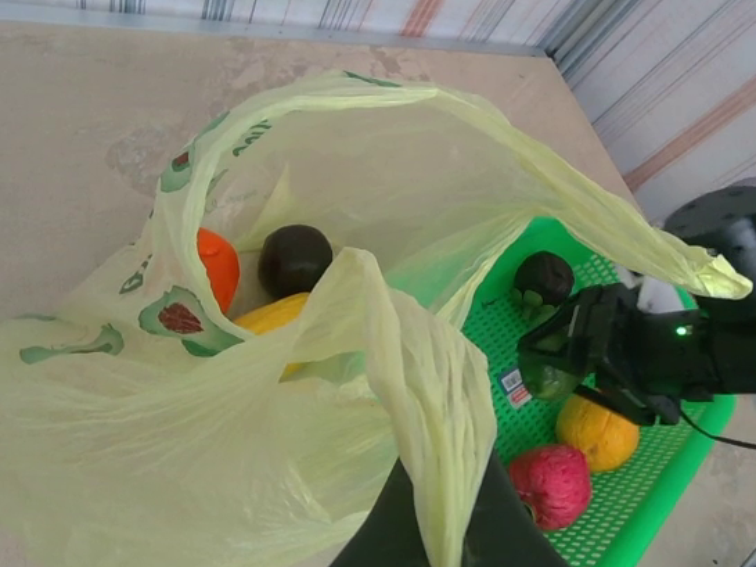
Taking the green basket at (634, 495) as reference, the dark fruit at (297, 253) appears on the left side in the photo.
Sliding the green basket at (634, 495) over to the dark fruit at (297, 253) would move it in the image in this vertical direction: up.
